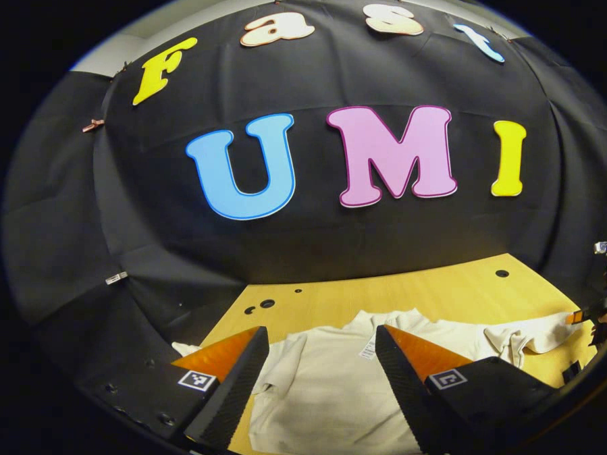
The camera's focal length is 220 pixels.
Input: How far is the cream garment seen at [329, 389] from where the picture was taken?
1: 30 cm
2: 85 cm
3: 51 cm
4: 141 cm
Output: 1
Input: How much distance separates the camera from pixel [290, 213]?
1: 101 cm
2: 63 cm
Output: 2
Input: I want to know how far the cream garment seen at [329, 389] is from pixel [366, 338].
1: 18 cm
2: 8 cm
Output: 1
Input: Depth check: is pixel [366, 338] in front of pixel [222, 353] from the camera's point of view?
1: Yes
2: No
Output: 2
Input: What depth does the camera see pixel [339, 125] at?
1: 49 cm
2: 83 cm
Output: 1
Input: please estimate depth for pixel [289, 174]
1: 28 cm
2: 56 cm
3: 20 cm
4: 40 cm
Output: 2
Input: Which one is farther, camera-wise: pixel [464, 339] or pixel [172, 247]?
1: pixel [464, 339]
2: pixel [172, 247]
Output: 2
Input: If I drew a straight line from pixel [290, 213] to pixel [222, 353], how long would it be?
1: 239 cm
2: 54 cm
3: 501 cm
4: 114 cm
Output: 2
